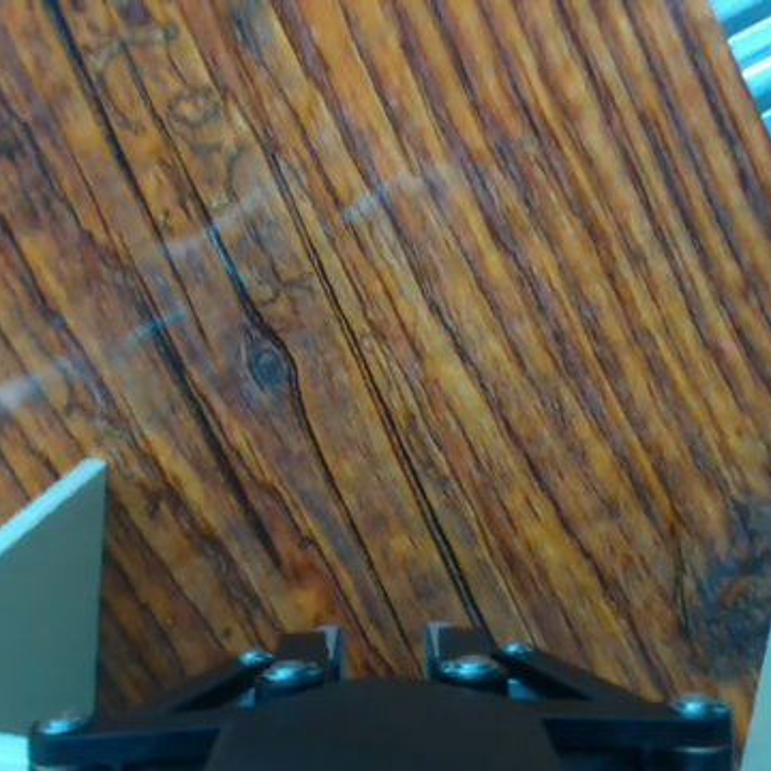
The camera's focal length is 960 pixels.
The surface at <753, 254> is 0 centimeters above the table.
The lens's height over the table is 52 centimeters.
